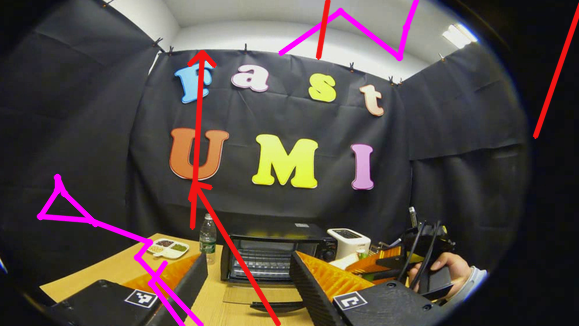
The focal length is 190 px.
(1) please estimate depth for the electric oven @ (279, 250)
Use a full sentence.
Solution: Relative to the camera, the electric oven @ (279, 250) sits at a depth of 62.5 cm.
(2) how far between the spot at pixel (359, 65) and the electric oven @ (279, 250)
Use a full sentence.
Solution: The estimated distance from the electric oven @ (279, 250) to the spot at pixel (359, 65) is 155.7 cm.
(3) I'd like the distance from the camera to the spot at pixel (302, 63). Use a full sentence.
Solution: The camera sees the spot at pixel (302, 63) at a depth of 112.6 cm.
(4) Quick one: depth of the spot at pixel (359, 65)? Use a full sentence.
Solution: In this image, the depth of the spot at pixel (359, 65) is roughly 126.4 cm.
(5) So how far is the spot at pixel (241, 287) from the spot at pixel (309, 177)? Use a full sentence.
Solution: The direct distance between the spot at pixel (241, 287) and the spot at pixel (309, 177) works out to 68.2 cm.
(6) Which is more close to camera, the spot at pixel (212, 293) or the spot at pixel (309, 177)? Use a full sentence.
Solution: Of the spot at pixel (212, 293) and the spot at pixel (309, 177), nearest the camera position is the spot at pixel (212, 293).
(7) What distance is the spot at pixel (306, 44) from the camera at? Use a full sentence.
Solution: The spot at pixel (306, 44) is at a depth of 123.0 cm.
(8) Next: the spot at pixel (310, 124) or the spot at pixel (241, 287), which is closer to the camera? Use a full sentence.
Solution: In the depth comparison of the spot at pixel (310, 124) and the spot at pixel (241, 287), the closer one is the spot at pixel (241, 287).
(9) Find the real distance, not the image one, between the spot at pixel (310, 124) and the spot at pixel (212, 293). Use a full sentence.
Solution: The spot at pixel (212, 293) lies at a distance from the spot at pixel (310, 124) of about 99.6 cm.
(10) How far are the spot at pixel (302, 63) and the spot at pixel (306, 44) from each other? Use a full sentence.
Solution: A string stretched from the spot at pixel (302, 63) to the spot at pixel (306, 44) would measure 33.8 cm.
